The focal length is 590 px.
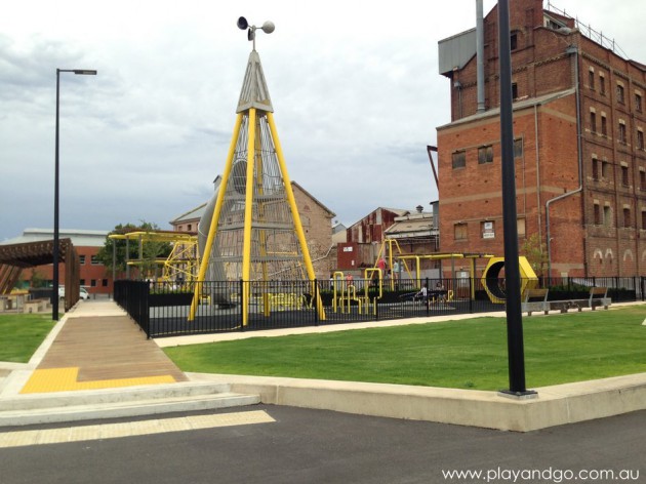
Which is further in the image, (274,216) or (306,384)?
(274,216)

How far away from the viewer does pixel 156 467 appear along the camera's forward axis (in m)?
5.59

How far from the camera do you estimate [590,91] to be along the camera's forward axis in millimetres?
42125

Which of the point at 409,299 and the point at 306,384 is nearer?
the point at 306,384

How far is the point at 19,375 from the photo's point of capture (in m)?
10.1

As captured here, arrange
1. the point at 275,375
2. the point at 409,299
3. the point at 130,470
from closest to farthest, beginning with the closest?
the point at 130,470
the point at 275,375
the point at 409,299

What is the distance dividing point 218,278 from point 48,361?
432 inches

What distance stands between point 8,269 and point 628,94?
47.0 m

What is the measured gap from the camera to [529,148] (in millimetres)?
39531

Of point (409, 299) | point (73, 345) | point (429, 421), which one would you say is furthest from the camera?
point (409, 299)

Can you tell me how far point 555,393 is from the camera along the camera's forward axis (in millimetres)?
7109

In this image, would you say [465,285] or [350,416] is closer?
[350,416]

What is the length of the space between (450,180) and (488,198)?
12.7 feet

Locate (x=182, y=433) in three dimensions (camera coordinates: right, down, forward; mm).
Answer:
(-1652, 2240, 6930)

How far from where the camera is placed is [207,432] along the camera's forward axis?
6.94 m

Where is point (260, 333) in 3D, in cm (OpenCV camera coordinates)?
(-182, 269, 1733)

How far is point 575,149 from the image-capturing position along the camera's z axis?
135 ft

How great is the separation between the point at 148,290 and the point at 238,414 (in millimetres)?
9026

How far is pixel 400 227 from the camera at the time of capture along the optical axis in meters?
63.2

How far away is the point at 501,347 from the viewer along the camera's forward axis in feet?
41.2

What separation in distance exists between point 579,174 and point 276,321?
2914 centimetres

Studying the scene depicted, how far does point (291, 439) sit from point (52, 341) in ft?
37.0

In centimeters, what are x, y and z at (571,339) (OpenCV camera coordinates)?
(577, 227, 1372)
